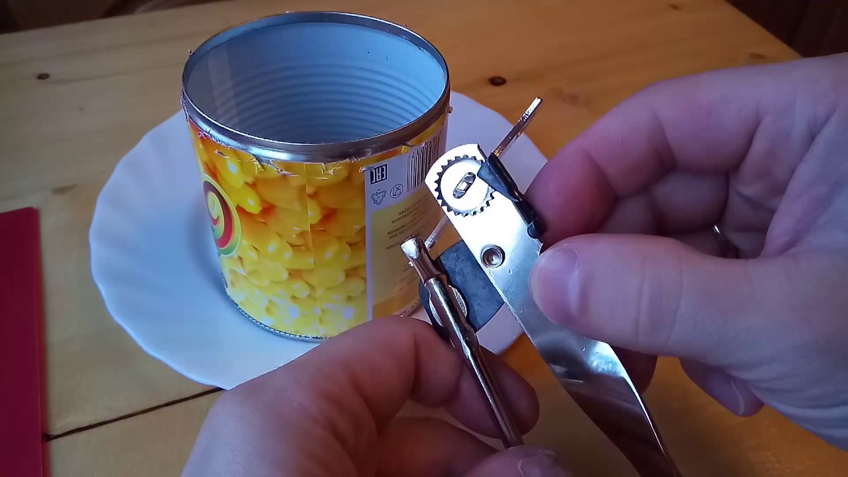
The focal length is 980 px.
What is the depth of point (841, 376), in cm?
25.8
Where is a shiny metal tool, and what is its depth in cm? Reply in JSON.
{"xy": [509, 277], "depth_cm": 28.3}
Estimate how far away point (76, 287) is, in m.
0.351
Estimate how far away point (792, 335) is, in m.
0.253
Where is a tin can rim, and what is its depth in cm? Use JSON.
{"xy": [314, 148], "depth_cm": 27.8}
